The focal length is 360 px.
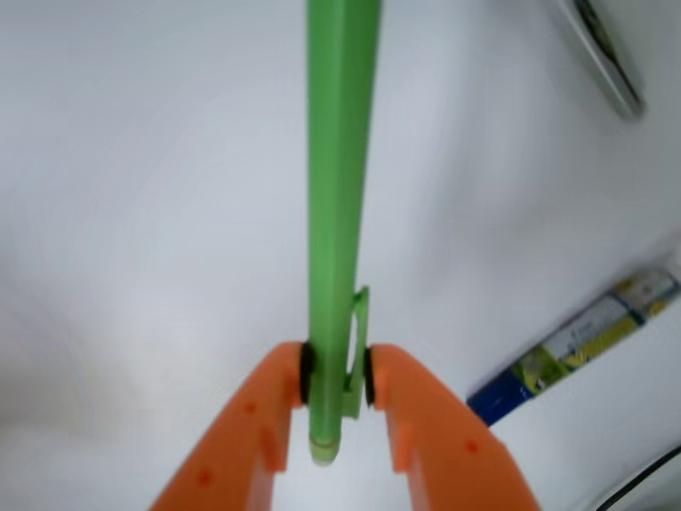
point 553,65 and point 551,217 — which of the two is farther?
point 551,217

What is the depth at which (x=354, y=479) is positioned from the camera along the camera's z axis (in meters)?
0.23

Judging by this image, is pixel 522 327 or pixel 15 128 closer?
pixel 15 128

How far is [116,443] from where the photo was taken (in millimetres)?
164

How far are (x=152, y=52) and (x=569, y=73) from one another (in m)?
0.13

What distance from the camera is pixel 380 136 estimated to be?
119 millimetres

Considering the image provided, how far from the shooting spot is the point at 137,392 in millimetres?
153

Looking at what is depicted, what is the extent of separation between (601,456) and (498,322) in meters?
0.22

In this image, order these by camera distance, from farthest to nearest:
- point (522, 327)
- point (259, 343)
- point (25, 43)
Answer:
point (522, 327) > point (259, 343) > point (25, 43)

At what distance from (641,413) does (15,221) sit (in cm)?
38.7

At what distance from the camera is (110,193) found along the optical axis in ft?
0.36

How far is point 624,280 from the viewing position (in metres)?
0.19

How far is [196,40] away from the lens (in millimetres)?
94

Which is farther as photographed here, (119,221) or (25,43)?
(119,221)

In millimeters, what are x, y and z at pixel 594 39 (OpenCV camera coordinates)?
(79, -72, 117)

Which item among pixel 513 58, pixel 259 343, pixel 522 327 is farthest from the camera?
pixel 522 327

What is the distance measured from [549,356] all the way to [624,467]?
241 millimetres

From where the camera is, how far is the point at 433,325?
17.4 cm

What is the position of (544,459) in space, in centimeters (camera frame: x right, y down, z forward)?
(14.5, 15.0, 27.6)

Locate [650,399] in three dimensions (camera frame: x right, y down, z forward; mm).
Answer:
(222, 103, 269)

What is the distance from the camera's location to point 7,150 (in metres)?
0.10

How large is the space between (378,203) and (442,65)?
4.8 cm

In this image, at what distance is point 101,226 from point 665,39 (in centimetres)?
20.0
